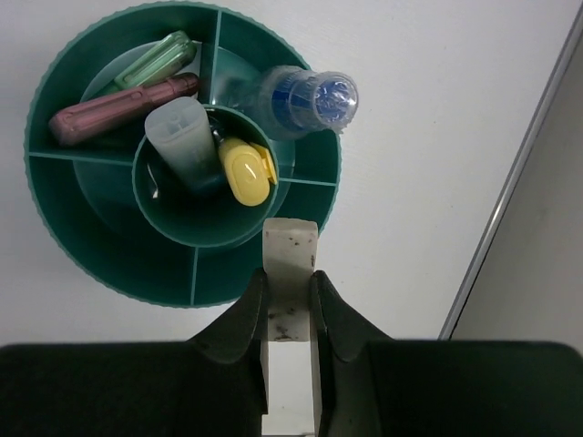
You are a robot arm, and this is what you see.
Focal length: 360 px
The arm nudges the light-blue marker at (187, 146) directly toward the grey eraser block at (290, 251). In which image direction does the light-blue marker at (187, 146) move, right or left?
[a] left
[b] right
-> b
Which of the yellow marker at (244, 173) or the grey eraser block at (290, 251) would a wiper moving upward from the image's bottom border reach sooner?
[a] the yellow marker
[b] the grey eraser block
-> b
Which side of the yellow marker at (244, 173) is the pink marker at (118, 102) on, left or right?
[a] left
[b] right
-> a
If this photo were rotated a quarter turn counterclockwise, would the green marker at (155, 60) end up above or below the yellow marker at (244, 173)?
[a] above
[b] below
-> b
